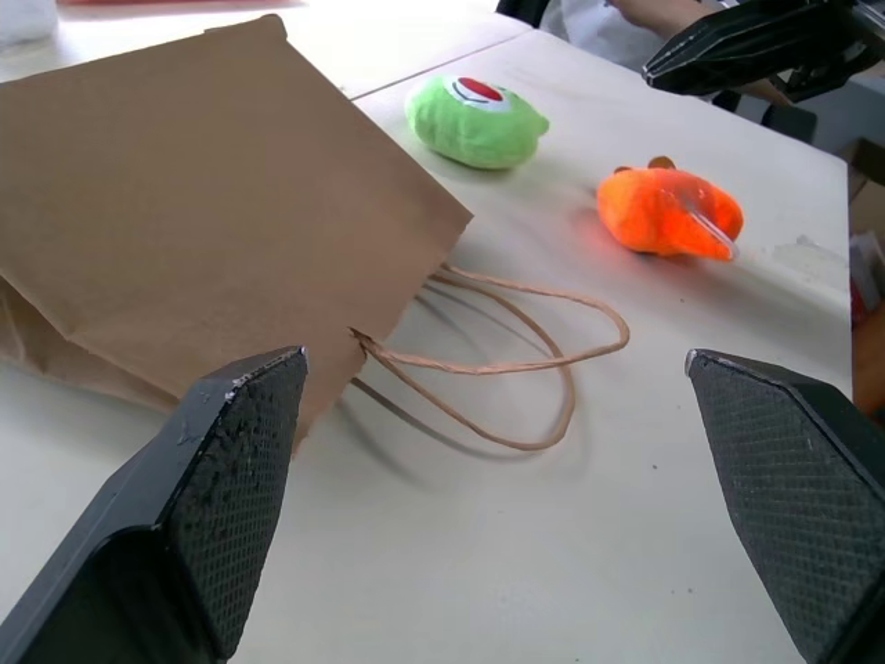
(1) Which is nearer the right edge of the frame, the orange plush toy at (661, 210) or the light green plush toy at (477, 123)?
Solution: the orange plush toy
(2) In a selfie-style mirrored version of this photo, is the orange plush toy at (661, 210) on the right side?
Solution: no
